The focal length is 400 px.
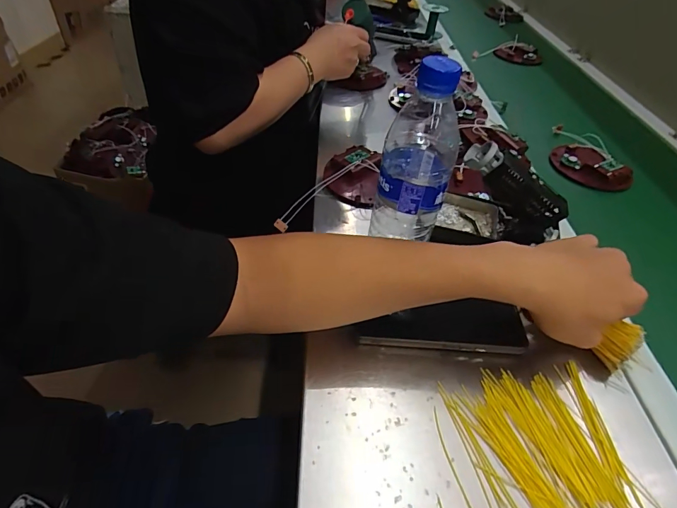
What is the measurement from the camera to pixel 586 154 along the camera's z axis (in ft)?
2.16

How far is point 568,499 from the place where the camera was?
0.30m

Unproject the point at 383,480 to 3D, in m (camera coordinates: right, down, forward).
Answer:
(0.033, 0.164, 0.302)

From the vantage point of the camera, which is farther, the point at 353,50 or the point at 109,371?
the point at 109,371

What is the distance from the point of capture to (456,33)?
127.9cm

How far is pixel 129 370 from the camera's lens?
1060 mm

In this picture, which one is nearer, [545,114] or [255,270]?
[255,270]

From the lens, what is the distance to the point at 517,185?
0.42 meters

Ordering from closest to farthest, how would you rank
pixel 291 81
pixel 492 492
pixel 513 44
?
pixel 492 492
pixel 291 81
pixel 513 44

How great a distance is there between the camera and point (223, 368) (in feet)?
3.81

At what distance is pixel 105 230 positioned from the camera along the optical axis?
0.23 metres

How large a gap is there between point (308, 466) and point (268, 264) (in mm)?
152

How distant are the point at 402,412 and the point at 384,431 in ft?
0.07

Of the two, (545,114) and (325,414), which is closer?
(325,414)

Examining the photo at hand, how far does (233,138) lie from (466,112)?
420mm

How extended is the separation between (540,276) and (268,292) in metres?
0.21

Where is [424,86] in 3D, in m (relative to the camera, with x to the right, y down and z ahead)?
(0.065, -0.127, 0.291)

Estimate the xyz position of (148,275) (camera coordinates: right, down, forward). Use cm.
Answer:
(-11.8, 1.2, 24.6)

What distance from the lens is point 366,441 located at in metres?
0.32

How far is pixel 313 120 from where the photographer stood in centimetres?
65.2

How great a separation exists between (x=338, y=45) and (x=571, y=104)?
2.307ft

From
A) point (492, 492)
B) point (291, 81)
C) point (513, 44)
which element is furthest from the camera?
point (513, 44)

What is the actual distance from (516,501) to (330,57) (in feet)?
1.91
